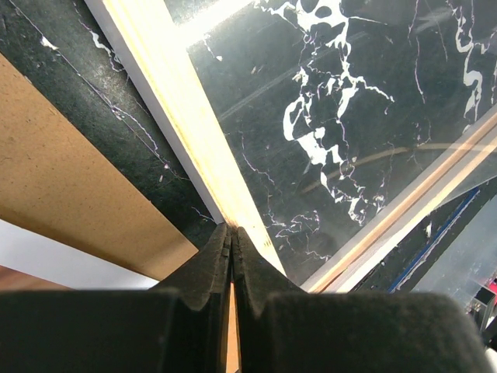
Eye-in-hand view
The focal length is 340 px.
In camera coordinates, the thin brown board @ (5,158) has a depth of 101 mm.
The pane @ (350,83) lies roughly 102 mm from the fingertips.
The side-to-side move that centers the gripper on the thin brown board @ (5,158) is 68 mm left.
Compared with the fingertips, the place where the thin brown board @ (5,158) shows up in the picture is higher.
